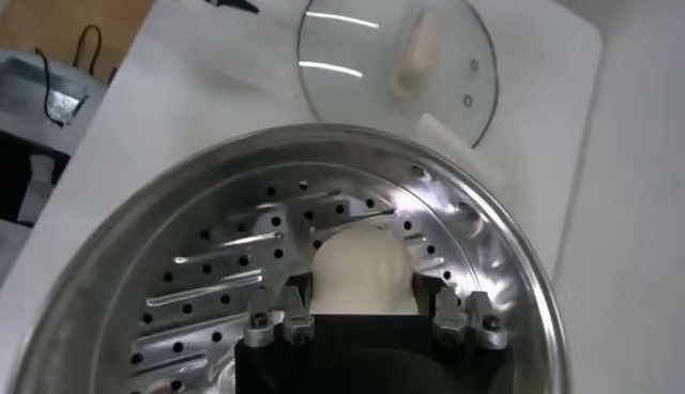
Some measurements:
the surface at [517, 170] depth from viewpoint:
496mm
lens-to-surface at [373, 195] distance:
267mm
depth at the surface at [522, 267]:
228mm
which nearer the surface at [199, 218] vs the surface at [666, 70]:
The surface at [199, 218]
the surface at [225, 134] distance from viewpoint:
404mm
